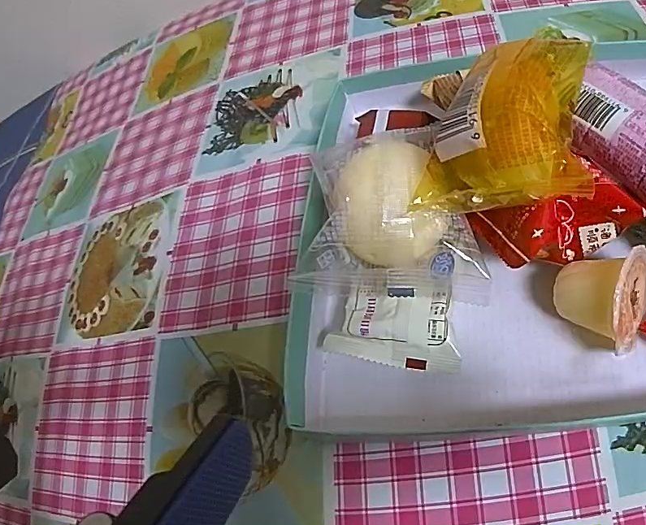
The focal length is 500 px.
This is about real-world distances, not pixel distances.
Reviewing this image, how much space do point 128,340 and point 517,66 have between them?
28.9 centimetres

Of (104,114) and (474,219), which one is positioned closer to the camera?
(474,219)

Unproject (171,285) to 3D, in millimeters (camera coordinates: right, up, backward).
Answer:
(-106, -15, -334)

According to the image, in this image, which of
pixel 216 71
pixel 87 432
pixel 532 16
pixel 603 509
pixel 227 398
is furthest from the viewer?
pixel 216 71

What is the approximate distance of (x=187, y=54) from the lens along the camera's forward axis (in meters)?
0.504

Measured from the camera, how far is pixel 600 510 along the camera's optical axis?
6.62 inches

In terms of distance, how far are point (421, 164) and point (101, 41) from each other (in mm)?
595

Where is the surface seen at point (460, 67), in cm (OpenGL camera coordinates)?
(8.4, 12.8, -30.1)

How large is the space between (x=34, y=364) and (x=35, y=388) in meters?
0.023

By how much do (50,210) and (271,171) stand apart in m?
0.278

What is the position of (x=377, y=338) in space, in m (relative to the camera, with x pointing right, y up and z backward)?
(0.025, -0.035, -0.231)

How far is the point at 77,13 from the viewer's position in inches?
22.29

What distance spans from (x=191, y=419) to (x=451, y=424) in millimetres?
149

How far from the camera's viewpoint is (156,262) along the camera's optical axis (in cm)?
35.1

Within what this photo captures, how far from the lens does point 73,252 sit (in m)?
0.412

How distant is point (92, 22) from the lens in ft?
1.897

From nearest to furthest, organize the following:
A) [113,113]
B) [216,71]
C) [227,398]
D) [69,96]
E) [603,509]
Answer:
[603,509]
[227,398]
[216,71]
[113,113]
[69,96]

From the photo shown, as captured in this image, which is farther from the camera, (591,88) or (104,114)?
(104,114)

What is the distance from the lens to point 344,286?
0.818ft

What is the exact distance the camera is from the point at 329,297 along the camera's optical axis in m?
0.268

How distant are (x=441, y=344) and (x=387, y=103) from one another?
0.182m

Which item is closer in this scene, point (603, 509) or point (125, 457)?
point (603, 509)

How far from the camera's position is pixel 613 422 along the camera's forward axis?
163 mm
